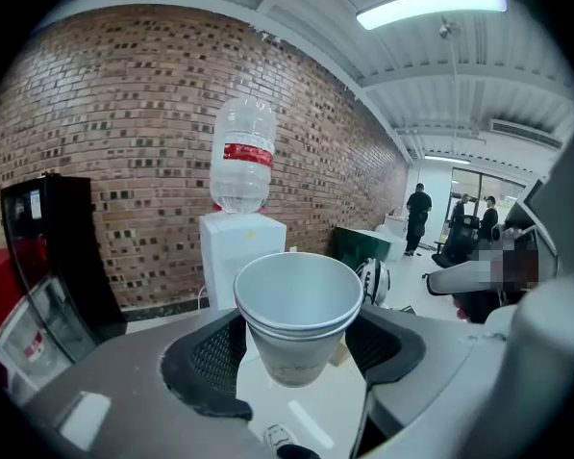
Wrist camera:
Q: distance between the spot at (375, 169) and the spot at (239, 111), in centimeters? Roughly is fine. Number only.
232

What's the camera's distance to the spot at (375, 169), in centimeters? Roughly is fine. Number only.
201

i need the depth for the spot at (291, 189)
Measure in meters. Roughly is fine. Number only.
1.21

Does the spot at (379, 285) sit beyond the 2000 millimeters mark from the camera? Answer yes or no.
no

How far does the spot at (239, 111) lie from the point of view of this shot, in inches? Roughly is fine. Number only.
16

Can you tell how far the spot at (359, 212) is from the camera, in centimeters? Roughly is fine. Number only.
199

